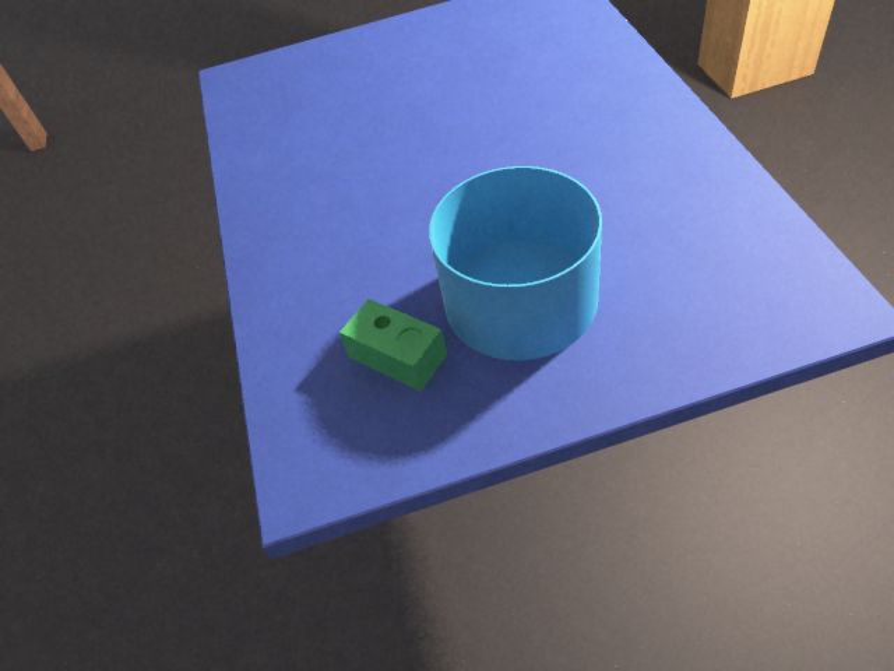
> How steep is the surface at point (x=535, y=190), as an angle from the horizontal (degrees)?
90
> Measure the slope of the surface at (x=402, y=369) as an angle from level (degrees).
89
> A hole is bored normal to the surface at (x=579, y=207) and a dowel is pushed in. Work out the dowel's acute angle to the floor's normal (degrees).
90
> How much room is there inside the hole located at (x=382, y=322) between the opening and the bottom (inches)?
0.4
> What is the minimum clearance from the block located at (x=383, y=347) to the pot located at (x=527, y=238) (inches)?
0.9
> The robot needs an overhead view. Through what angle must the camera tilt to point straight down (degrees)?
39
